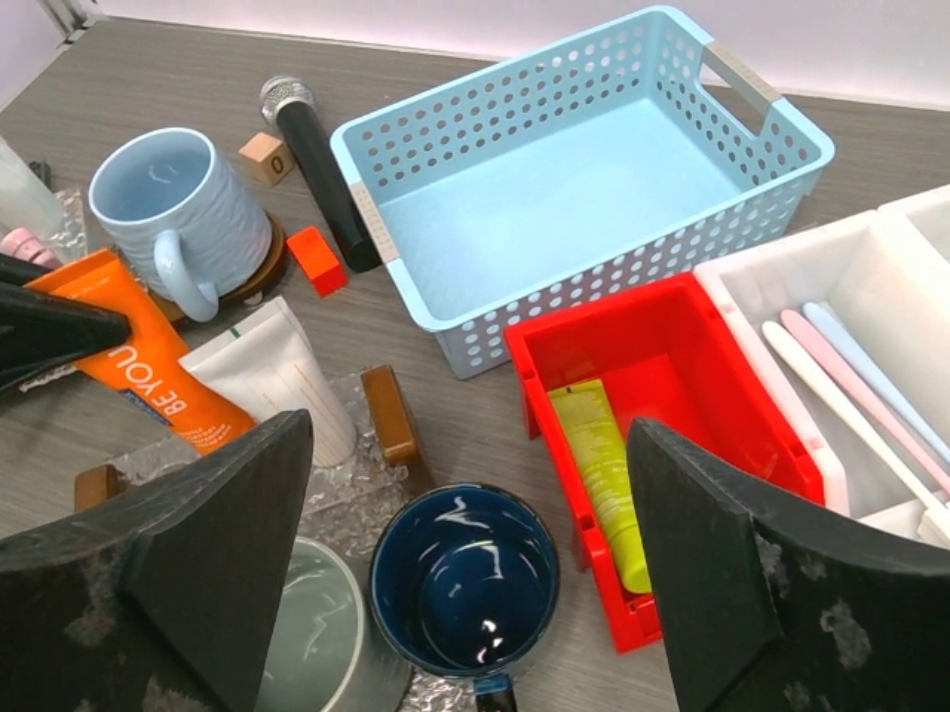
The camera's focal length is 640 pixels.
**How far is the red plastic bin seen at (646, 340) from the end effector fingertips?**
29.1 cm

**Tell me the sideways distance I'd have to cover to line up with the green tube seen at (581, 401).**
7.0 cm right

**How far are the fingers' ends from the orange toothpaste tube seen at (138, 370)?**
17.0 cm

**How far must you still advance to be level with the green tube seen at (581, 401)?**
16.1 cm

